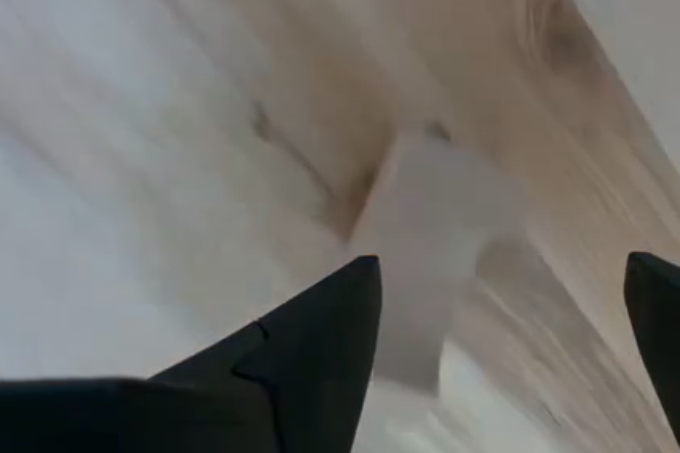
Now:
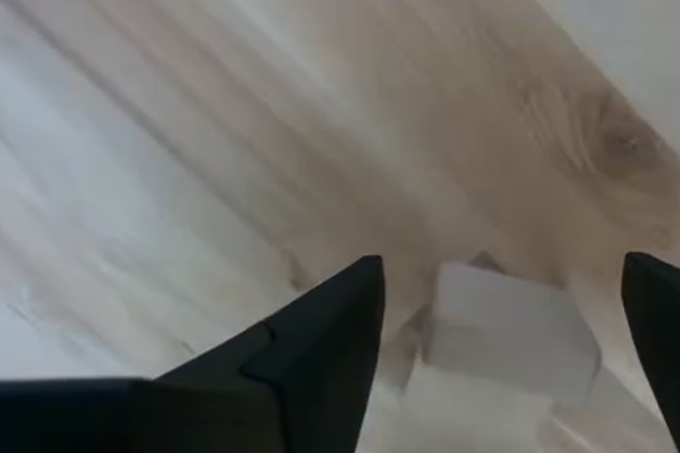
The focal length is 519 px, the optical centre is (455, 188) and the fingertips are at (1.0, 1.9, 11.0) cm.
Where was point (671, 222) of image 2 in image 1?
[595, 116]
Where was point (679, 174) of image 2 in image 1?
[607, 75]
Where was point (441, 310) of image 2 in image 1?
[389, 185]
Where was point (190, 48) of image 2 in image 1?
out of view
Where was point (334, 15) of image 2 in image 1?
out of view
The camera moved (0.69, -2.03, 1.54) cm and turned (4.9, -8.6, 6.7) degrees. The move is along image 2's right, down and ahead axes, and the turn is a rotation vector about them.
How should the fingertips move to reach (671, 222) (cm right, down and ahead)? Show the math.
Same point in image 1: (595, 116)
Lens distortion: small
Without the rotation = (595, 116) rotated by (-4.9, 8.6, -6.7) degrees = (673, 137)
Disparity in y = 137 - 222 = -85 px
Pixels from centre = 137 - 188 = -51 px
Depth = (focal length × move down - pixels from centre × move ahead) / disparity = (519 × (-2.03) - (-51) × 1.54) / (-85) = (-1053.57 - (-78.54)) / (-85) = -975.03 / (-85) = 11.5 cm
Right of the camera = (x - centre x) × depth / focal length = (671 - 455) × 11.5 / 519 = 4.8 cm
Down from the camera = (y - centre y) × depth / focal length = (222 - 188) × 11.5 / 519 = 0.8 cm
Offset = (right, down, depth) - fingertips = (4.8, 0.8, 11.5) - (1.0, 1.9, 11.0) = (3.8, -1.1, 0.5) cm
Is that point where the fingertips would close? maybe
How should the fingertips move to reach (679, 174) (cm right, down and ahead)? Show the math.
Same point in image 1: (607, 75)
Lens distortion: small
Without the rotation = (607, 75) rotated by (-4.9, 8.6, -6.7) degrees = (680, 94)
Disparity in y = 94 - 174 = -80 px
Pixels from centre = 94 - 188 = -94 px
Depth = (focal length × move down - pixels from centre × move ahead) / disparity = (519 × (-2.03) - (-94) × 1.54) / (-80) = (-1053.57 - (-144.76)) / (-80) = -908.81 / (-80) = 11.4 cm
Right of the camera = (x - centre x) × depth / focal length = (679 - 455) × 11.4 / 519 = 4.9 cm
Down from the camera = (y - centre y) × depth / focal length = (174 - 188) × 11.4 / 519 = -0.3 cm
Offset = (right, down, depth) - fingertips = (4.9, -0.3, 11.4) - (1.0, 1.9, 11.0) = (3.9, -2.2, 0.4) cm
Is that point where the fingertips would close? no
